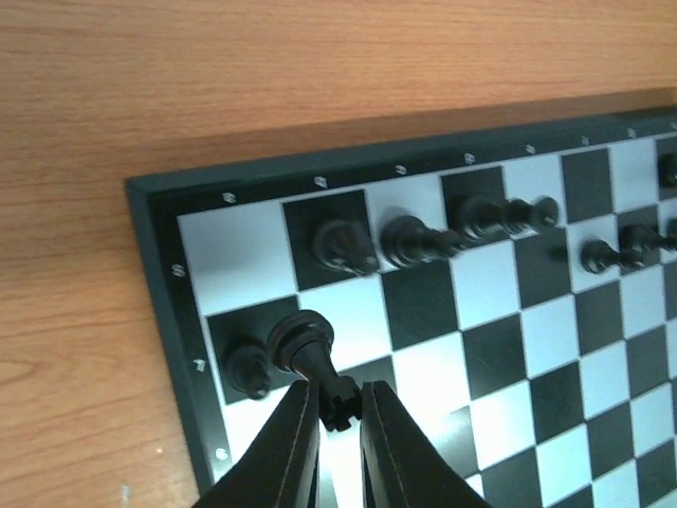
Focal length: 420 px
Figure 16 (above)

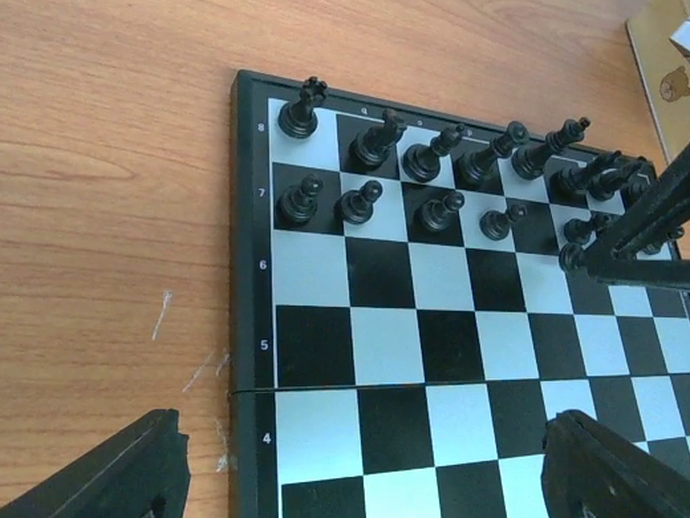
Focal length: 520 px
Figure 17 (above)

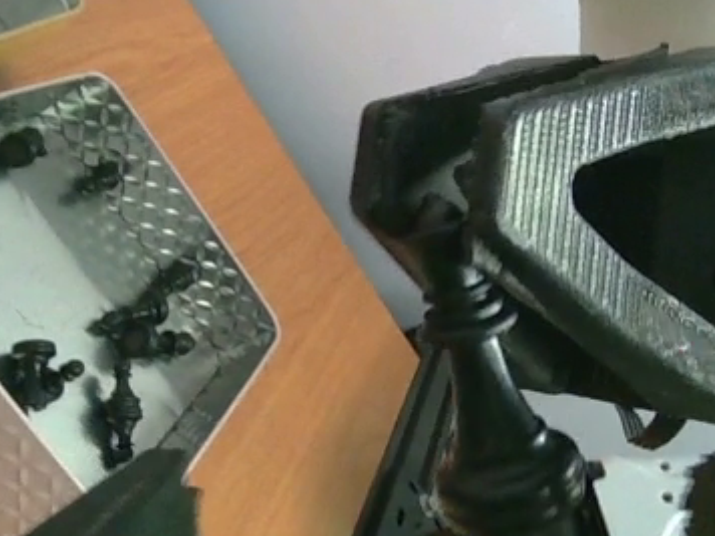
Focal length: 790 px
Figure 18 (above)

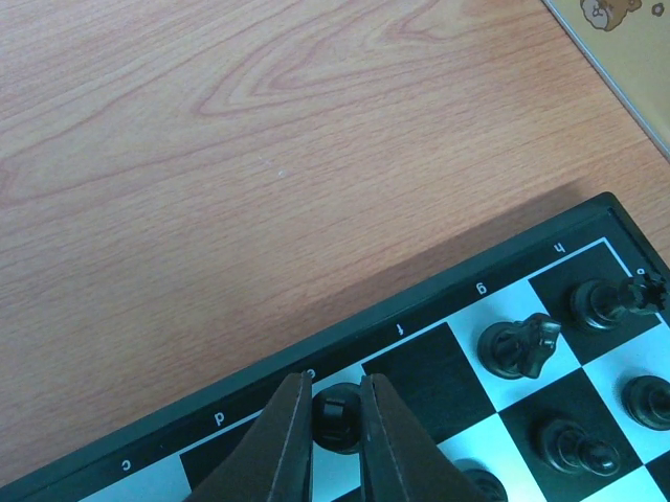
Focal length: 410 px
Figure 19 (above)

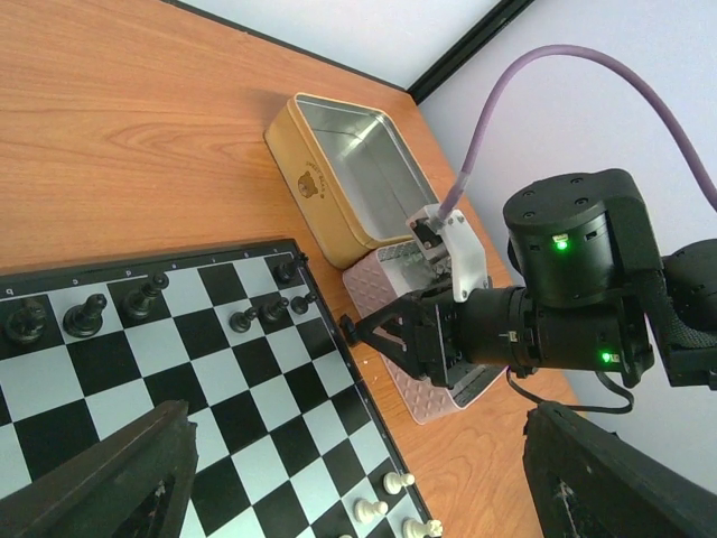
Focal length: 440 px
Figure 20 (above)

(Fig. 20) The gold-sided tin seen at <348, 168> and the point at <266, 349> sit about 30.3 centimetres from each other.
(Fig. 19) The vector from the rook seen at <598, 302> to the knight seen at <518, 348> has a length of 3.6 centimetres.
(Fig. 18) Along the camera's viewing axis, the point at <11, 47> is 37.7 centimetres out.
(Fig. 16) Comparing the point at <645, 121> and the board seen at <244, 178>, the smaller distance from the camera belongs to the board seen at <244, 178>.
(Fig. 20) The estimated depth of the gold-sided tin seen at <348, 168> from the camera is 55.6 centimetres.
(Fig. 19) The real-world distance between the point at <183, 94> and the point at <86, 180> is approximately 5.6 centimetres.
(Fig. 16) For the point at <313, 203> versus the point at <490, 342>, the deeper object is the point at <490, 342>.
